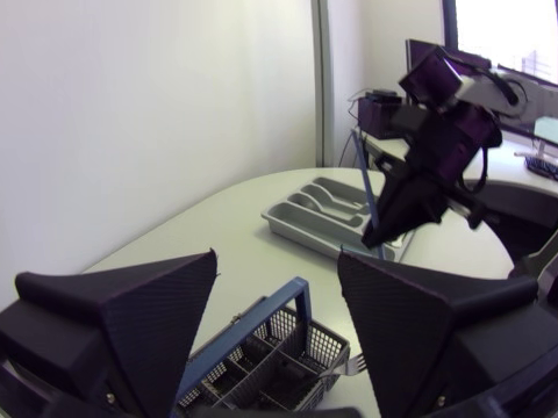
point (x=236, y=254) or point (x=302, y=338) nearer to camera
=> point (x=302, y=338)
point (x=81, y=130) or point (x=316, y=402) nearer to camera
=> point (x=316, y=402)
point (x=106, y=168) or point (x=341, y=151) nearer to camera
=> point (x=106, y=168)
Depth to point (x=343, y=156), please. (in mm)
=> 1512 mm
